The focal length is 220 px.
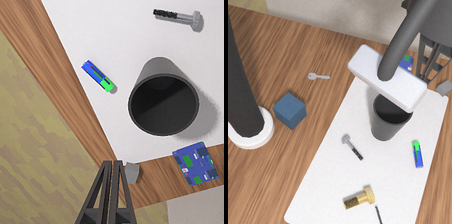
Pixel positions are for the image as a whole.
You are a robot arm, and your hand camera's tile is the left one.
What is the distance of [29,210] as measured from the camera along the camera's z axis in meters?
1.51

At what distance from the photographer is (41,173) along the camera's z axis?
1.33m

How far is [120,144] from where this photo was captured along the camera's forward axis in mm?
370

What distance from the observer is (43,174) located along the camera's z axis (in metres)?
1.34

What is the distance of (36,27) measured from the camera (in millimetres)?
299

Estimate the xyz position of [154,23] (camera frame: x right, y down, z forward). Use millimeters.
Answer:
(54, -111, 271)

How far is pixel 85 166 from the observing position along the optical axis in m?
1.26

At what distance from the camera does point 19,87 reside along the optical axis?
107.7cm

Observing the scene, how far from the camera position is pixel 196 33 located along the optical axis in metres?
0.27
